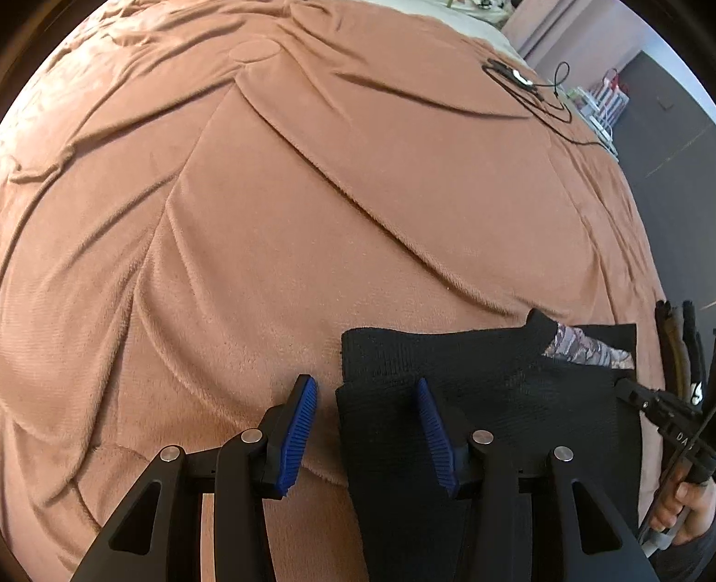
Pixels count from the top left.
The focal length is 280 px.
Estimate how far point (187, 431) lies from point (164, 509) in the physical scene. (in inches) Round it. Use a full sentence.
The 3D distance between point (164, 509) and point (187, 431) comes to 2 inches.
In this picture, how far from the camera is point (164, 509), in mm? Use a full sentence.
Point (164, 509) sits 39 millimeters from the camera.
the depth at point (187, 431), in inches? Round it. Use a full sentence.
The camera sees point (187, 431) at a depth of 3 inches.
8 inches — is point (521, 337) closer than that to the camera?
yes
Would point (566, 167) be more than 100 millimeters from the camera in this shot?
yes
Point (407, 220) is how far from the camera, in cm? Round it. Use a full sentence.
In this image, the depth of point (407, 220) is roughly 15 centimeters.
